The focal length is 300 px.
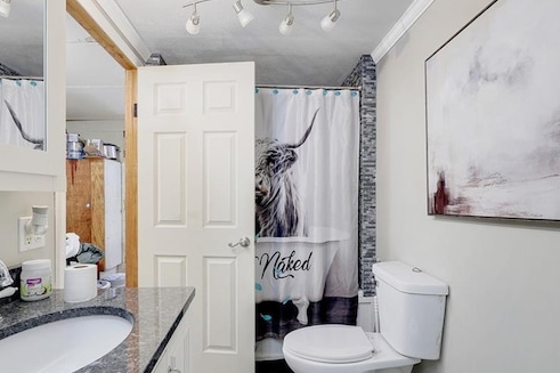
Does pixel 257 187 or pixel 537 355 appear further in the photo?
pixel 257 187

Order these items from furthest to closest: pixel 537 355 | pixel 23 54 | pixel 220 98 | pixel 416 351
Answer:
pixel 220 98
pixel 416 351
pixel 537 355
pixel 23 54

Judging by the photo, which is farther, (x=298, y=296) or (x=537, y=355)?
(x=298, y=296)

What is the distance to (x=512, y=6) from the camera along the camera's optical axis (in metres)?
1.01

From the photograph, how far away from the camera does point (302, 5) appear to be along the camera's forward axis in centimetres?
154

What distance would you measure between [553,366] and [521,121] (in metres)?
0.73

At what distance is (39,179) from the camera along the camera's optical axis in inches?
31.6

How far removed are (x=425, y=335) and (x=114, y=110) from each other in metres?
3.55

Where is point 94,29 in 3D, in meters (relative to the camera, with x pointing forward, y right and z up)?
(1.44, -0.90, 0.76)

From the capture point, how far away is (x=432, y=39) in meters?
1.47

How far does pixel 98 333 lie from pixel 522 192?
1360 millimetres

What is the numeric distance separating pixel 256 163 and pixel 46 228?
1.32 metres

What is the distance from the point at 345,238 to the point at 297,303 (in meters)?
0.56

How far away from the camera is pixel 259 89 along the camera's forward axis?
2134 mm

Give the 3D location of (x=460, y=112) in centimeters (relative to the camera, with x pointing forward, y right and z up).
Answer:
(124, 71, 29)

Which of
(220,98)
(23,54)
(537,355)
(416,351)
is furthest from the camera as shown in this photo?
(220,98)

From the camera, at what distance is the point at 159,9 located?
157 cm

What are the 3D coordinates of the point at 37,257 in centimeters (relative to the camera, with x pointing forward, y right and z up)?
(104, -87, -25)

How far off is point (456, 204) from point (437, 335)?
1.98 feet

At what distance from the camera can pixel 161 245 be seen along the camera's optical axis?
6.09ft

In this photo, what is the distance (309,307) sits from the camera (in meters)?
2.09

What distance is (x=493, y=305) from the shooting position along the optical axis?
43.8 inches

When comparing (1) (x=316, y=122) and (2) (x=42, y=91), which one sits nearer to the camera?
(2) (x=42, y=91)
